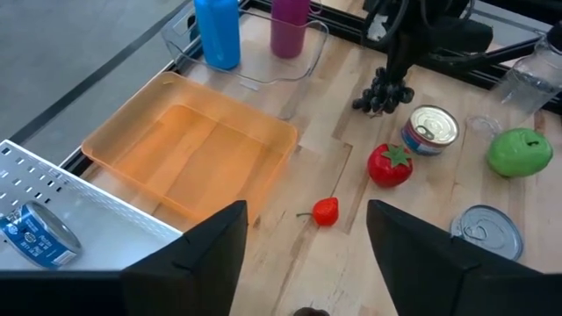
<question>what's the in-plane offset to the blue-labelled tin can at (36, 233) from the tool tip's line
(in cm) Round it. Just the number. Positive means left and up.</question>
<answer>+28, -12</answer>
